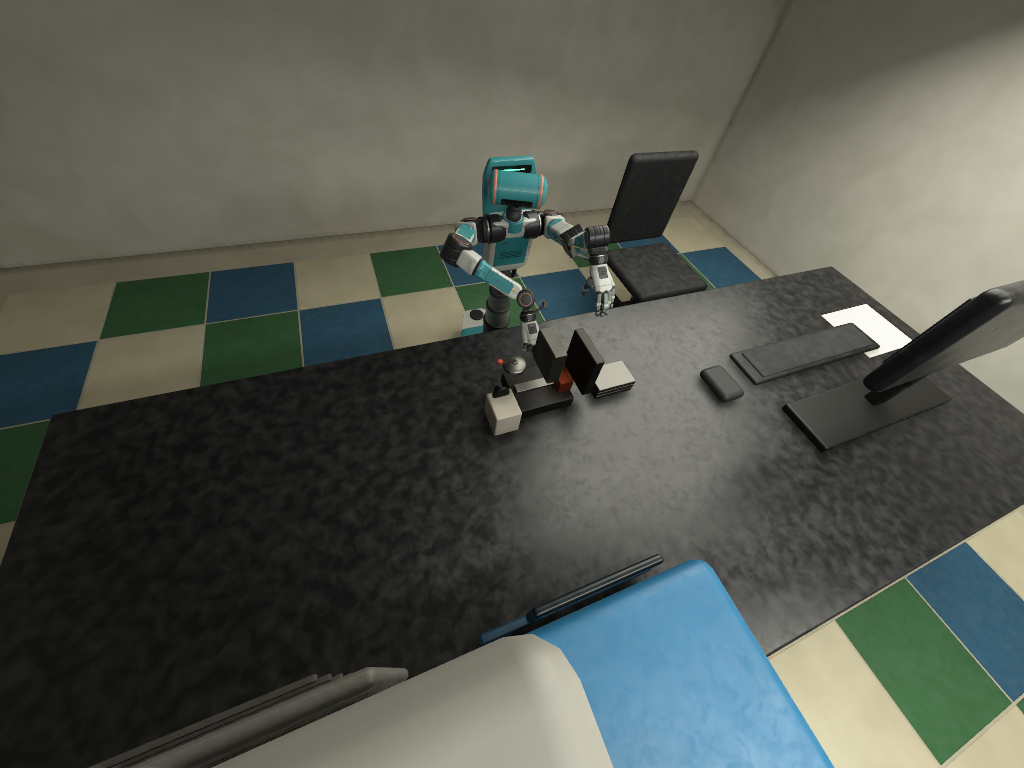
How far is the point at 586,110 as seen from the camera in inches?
132.82

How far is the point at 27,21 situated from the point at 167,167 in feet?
2.553

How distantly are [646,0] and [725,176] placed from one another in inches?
75.78

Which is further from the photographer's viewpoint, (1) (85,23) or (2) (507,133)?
(2) (507,133)

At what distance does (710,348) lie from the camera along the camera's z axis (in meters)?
1.864

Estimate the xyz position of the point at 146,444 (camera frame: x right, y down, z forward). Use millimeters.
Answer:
(-1214, 201, 1272)

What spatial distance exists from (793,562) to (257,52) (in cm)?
383.0

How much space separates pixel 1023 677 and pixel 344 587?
10.892ft

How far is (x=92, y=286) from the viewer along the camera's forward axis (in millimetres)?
2777

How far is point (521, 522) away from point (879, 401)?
1.672 m

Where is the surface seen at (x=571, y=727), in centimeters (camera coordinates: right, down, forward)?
(4.1, 23.7, 26.4)

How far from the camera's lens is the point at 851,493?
1.469 metres

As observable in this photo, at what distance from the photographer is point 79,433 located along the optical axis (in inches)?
49.93

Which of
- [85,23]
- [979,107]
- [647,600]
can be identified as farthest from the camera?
[979,107]

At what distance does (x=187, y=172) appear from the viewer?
8.920 feet

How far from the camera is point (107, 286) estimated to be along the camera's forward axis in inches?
109.98

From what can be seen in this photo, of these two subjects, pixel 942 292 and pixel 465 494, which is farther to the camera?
pixel 942 292

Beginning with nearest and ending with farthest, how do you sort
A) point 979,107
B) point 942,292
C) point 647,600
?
point 647,600
point 979,107
point 942,292

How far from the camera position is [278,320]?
278.7cm

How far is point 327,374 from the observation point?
1519mm

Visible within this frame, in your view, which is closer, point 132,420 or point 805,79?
point 132,420

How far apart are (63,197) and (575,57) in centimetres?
379.5

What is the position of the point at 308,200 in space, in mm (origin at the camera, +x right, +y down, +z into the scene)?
(-1669, -1505, 3140)
